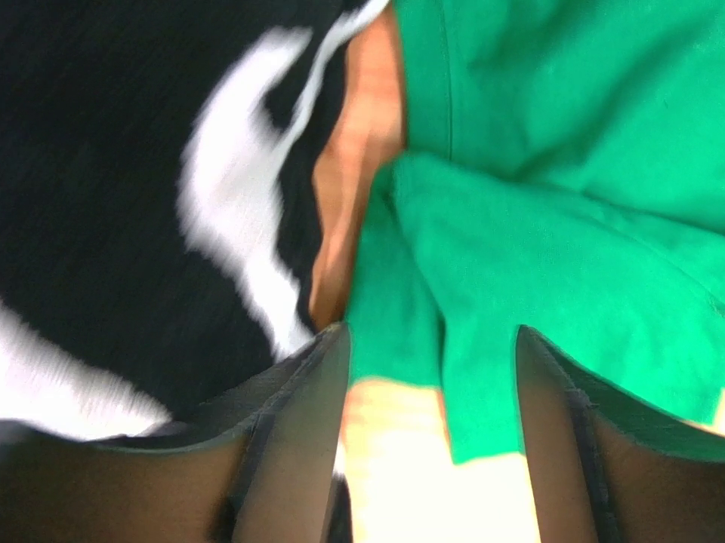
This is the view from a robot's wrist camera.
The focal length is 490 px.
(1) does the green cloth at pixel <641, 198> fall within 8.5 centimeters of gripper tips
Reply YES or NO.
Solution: NO.
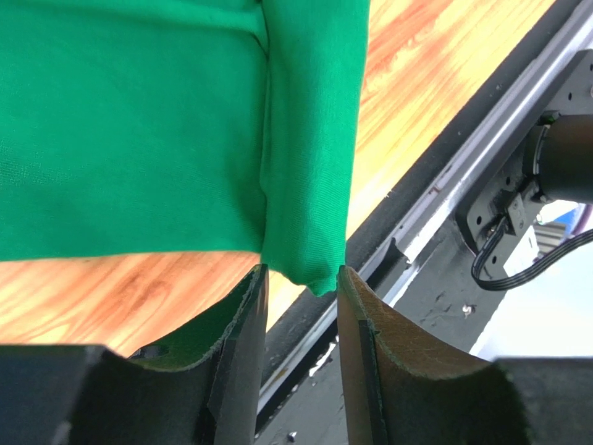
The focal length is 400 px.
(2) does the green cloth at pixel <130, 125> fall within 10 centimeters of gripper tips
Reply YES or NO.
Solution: YES.
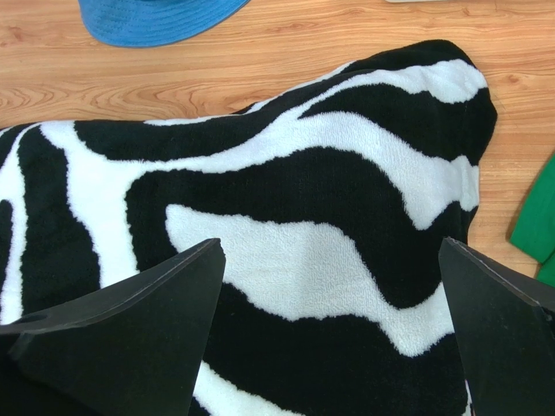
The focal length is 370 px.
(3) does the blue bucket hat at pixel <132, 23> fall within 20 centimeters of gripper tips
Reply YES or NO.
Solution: NO.
